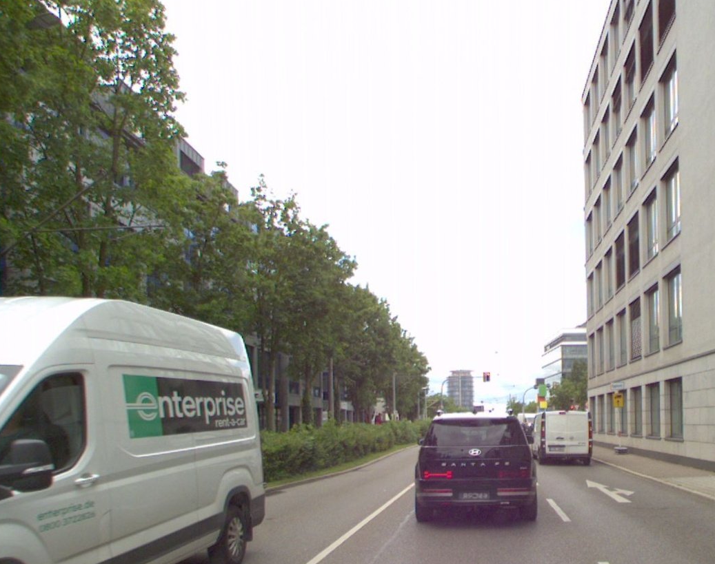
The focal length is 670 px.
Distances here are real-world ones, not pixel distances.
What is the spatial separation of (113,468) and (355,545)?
3.77 meters

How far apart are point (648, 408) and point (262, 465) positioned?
1995 cm

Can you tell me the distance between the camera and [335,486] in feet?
56.9

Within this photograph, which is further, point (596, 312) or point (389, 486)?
point (596, 312)

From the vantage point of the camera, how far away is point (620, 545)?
736 cm

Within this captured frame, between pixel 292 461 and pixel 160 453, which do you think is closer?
pixel 160 453

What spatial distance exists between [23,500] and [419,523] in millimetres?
6531

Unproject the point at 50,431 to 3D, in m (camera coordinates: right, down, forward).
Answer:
(-2.09, 1.05, 4.94)

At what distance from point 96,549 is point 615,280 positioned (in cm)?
2922

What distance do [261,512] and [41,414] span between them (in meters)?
3.99

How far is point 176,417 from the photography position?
6.47 m

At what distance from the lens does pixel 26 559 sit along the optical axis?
4254mm

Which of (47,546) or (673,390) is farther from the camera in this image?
(673,390)

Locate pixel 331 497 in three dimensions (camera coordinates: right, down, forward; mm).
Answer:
(-560, 4630, 14375)

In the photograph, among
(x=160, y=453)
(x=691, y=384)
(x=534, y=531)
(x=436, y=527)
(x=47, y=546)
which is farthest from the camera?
(x=691, y=384)

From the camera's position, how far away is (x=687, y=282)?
64.1 feet

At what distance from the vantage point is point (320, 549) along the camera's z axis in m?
8.05

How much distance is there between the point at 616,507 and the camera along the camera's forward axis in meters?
10.8

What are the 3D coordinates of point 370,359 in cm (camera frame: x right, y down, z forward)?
(136, 697, 6136)

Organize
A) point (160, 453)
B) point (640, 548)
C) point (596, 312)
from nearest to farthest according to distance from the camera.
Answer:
1. point (160, 453)
2. point (640, 548)
3. point (596, 312)

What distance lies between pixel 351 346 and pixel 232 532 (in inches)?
1707

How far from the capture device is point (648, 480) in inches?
620

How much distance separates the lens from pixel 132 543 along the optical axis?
542 centimetres
